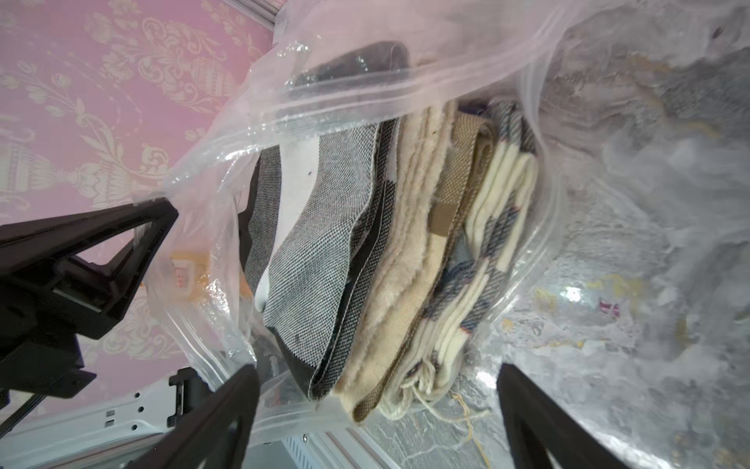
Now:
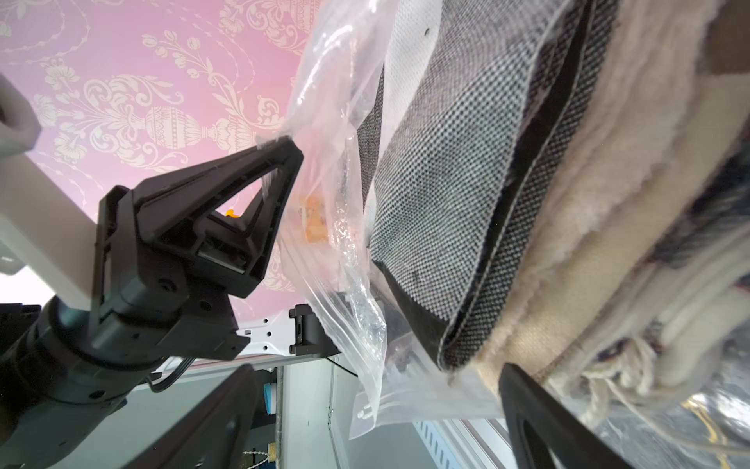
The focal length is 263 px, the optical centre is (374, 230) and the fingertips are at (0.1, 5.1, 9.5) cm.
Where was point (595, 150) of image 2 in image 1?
[394, 261]
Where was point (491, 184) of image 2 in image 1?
[340, 282]
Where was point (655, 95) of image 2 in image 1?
[415, 238]
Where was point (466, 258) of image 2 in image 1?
[327, 325]
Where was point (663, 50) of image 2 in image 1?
[416, 219]
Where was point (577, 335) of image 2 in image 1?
[390, 364]
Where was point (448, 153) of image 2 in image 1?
[316, 263]
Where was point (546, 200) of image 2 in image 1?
[370, 288]
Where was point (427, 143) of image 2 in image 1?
[304, 257]
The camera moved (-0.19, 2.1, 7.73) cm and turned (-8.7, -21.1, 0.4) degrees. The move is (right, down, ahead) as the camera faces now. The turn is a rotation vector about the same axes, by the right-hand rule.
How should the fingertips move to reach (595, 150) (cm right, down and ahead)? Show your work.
Same point in image 1: (394, 261)
Lens distortion: small
Corrected for the turn = (394, 261) rotated by (8.7, 21.1, -0.4) degrees = (499, 221)
Parallax in x = 499 - 595 = -96 px
Pixels from centre = 499 - 374 = 125 px
Depth = (focal length * move right - pixels from centre * move ahead) / parallax = (263 * (-0.19) - 125 * 7.73) / (-96) = (-49.97 - 966.25) / (-96) = -1016.22 / (-96) = 10.6 cm
Right of the camera: about 8.9 cm
Down from the camera: about -3.0 cm
Offset = (right, down, depth) - fingertips = (8.9, -3.0, 10.6) - (0.1, 5.1, 9.5) = (8.8, -8.1, 1.1) cm
Would the fingertips close on that exact spot? no
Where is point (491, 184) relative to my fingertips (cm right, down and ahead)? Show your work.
Same point in image 1: (340, 282)
Lens distortion: small, but non-square pixels can throw off triangulation
Estimated depth: about 9.8 cm
Right of the camera = (x - centre x) * depth / focal length = (491 - 374) * 9.8 / 263 = 4.4 cm
Down from the camera = (y - centre y) * depth / focal length = (184 - 230) * 9.8 / 263 = -1.7 cm
Offset = (right, down, depth) - fingertips = (4.4, -1.7, 9.8) - (0.1, 5.1, 9.5) = (4.3, -6.8, 0.3) cm
Would the fingertips close on that exact spot? no
